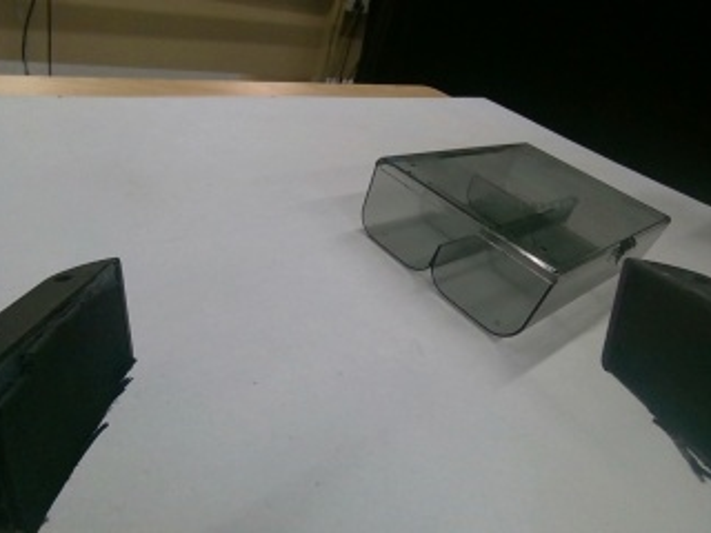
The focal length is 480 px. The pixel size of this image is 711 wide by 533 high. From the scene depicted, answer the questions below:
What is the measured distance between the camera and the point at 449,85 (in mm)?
1397

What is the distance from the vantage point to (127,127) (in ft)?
1.103

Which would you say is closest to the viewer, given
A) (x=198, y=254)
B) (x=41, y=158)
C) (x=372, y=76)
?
(x=198, y=254)

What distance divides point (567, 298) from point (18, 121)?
35.9 centimetres

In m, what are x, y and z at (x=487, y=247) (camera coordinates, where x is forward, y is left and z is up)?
(0.251, -0.066, 0.010)

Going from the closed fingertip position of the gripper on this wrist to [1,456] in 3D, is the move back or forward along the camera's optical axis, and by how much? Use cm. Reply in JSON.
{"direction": "back", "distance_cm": 5.9}

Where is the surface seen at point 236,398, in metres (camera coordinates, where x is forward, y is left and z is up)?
(0.179, 0.045, -0.050)

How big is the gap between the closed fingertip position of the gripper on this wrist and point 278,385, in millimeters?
93

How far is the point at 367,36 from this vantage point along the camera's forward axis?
5.260ft

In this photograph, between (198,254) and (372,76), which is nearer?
(198,254)

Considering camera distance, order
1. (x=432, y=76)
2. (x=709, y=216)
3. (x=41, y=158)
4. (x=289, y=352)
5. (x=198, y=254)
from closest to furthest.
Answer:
(x=289, y=352), (x=198, y=254), (x=41, y=158), (x=709, y=216), (x=432, y=76)

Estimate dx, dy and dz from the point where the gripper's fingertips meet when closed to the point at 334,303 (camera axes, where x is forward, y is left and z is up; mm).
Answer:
(131, 12, -12)

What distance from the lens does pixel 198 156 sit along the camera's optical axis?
1.088 feet

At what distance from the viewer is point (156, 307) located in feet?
0.668

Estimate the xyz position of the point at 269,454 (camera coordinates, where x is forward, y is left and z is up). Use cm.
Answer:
(16.5, 3.0, -6.5)

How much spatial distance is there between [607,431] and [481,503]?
8.7 centimetres

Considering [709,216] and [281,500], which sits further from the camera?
[709,216]

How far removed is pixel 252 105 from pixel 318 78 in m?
1.571

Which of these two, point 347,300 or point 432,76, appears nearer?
point 347,300

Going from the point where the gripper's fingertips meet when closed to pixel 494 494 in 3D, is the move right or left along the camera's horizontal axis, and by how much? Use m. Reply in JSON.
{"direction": "right", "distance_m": 0.050}

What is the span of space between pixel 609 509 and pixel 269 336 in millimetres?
150

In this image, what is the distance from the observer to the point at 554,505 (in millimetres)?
186

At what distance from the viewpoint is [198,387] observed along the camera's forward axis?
0.177 m

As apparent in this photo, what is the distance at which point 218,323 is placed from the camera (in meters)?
0.207

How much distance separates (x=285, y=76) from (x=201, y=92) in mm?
1436

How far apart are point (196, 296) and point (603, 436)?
0.637ft

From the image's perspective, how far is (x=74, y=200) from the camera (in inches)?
9.74
